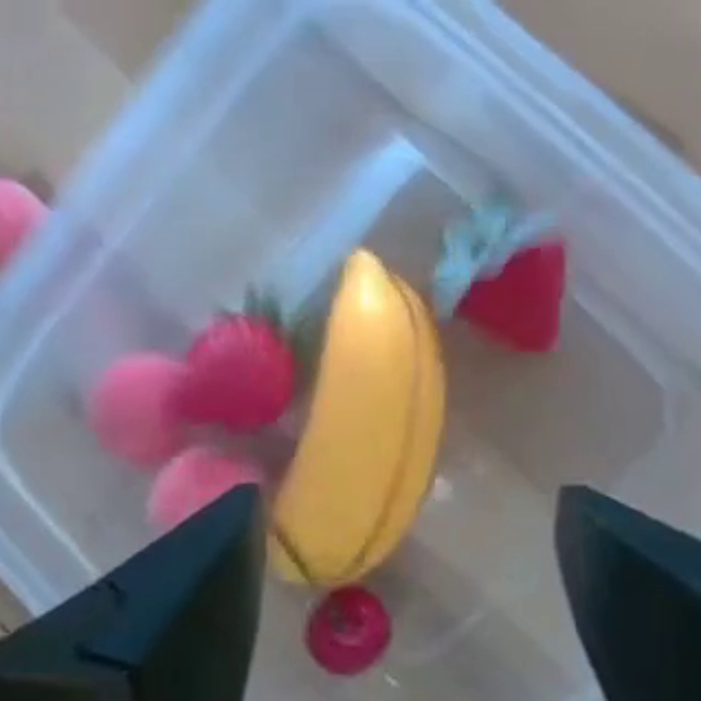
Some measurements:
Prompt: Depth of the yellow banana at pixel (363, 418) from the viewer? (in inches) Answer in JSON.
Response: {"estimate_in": 7.5}

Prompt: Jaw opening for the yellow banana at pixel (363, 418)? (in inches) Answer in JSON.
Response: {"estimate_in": 1.5}

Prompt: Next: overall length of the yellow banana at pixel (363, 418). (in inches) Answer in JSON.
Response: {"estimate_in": 3.4}

